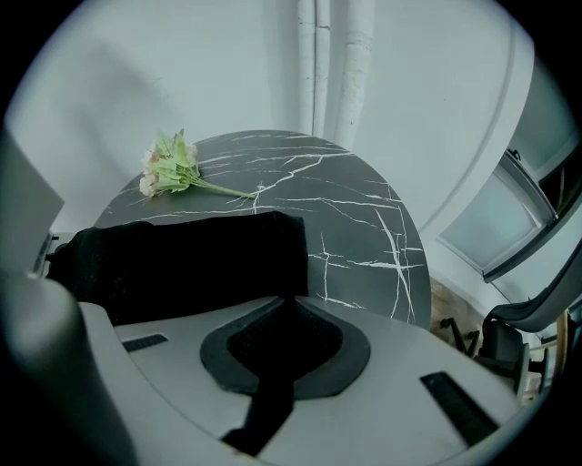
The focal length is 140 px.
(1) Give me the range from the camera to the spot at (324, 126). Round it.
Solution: 0.48 m
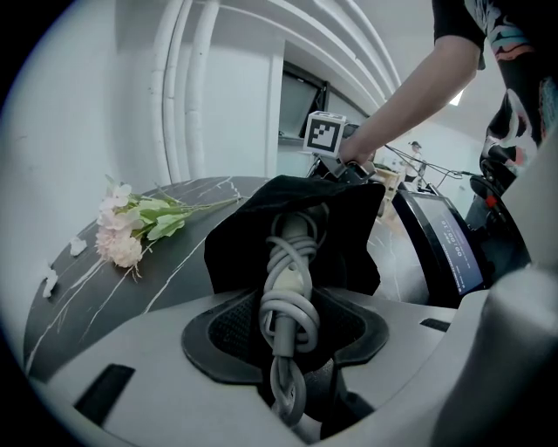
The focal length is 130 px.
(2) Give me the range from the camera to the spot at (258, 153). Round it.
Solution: 0.95 m
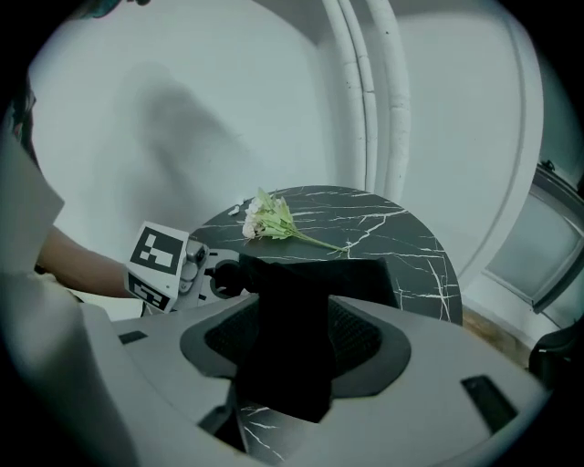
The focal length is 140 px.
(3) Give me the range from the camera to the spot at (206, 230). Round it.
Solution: 0.50 m
